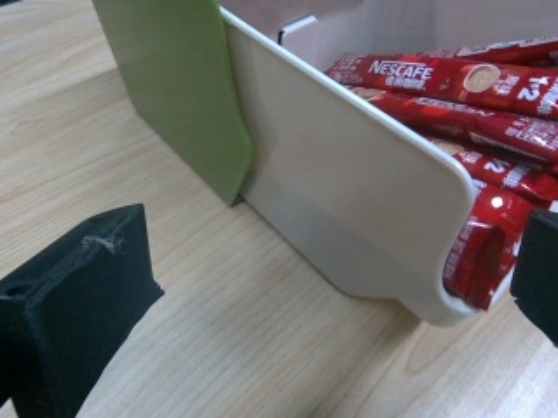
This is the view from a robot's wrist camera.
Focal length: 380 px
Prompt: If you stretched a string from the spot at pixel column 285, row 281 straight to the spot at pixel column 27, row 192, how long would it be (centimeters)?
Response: ~17 centimeters

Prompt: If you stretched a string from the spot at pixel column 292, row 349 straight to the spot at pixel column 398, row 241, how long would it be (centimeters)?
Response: ~8 centimeters

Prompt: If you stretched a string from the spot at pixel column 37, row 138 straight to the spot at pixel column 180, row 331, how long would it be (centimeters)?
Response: ~18 centimeters

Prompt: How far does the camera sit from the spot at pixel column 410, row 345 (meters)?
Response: 0.17 meters or so.

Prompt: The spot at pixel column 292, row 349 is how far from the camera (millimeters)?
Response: 175 millimeters.

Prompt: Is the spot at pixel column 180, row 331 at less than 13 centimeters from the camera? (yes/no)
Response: no

